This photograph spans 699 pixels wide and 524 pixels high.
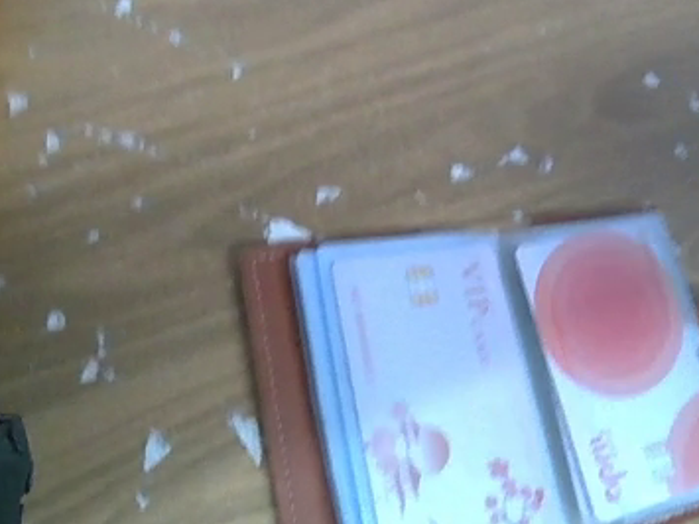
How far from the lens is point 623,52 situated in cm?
30.4

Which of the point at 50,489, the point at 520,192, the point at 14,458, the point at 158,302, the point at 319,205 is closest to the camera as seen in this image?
the point at 14,458

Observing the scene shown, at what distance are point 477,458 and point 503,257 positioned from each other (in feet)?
0.203

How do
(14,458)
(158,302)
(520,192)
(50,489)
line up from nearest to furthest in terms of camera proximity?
1. (14,458)
2. (50,489)
3. (158,302)
4. (520,192)

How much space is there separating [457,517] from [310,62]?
0.480 feet

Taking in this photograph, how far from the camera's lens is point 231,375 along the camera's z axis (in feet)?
0.710

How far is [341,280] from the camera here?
0.733 feet

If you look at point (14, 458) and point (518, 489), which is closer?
point (14, 458)

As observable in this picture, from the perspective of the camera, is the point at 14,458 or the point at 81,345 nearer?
the point at 14,458

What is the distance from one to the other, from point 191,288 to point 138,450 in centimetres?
4.4

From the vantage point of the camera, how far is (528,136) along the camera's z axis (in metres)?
0.275

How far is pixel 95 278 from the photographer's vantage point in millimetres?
211

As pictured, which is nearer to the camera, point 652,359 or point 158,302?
point 158,302

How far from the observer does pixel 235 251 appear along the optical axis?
8.90 inches

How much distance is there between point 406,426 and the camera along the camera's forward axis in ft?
0.715

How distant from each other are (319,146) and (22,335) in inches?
4.02

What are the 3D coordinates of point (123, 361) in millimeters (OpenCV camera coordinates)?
(-59, 26, 208)

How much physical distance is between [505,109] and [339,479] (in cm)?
14.3

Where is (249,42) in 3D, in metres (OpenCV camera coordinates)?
(-0.033, -0.071, 0.246)

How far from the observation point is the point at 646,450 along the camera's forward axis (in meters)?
0.242

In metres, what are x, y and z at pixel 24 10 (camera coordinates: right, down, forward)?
(-0.096, -0.074, 0.223)

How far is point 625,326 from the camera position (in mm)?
250

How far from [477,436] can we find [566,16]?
172mm
